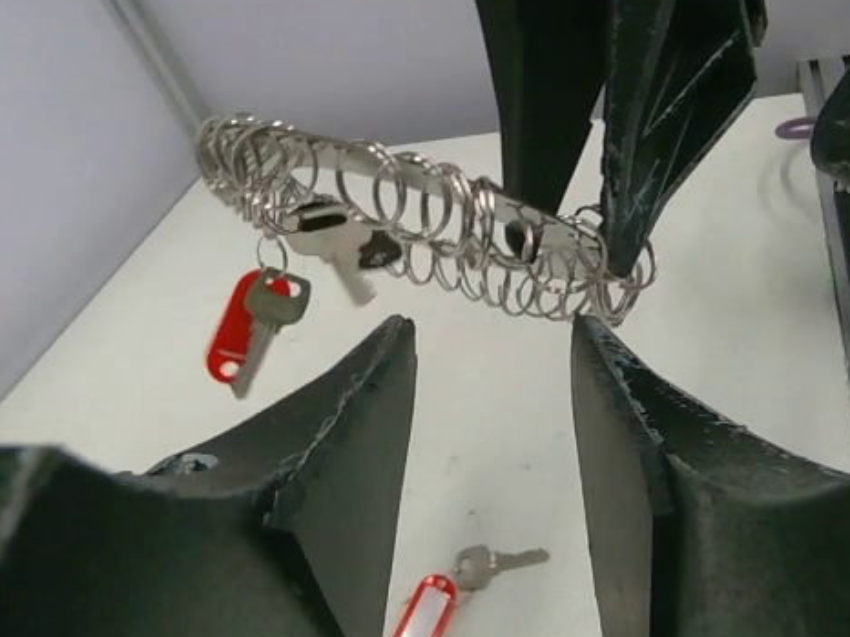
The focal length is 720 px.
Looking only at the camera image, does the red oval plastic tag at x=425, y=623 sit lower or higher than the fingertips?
Lower.

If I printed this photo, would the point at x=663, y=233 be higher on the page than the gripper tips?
Yes.

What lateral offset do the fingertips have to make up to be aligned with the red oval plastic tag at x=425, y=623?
Left: 3.7 cm.

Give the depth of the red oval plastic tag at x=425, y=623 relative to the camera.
37.7 cm.

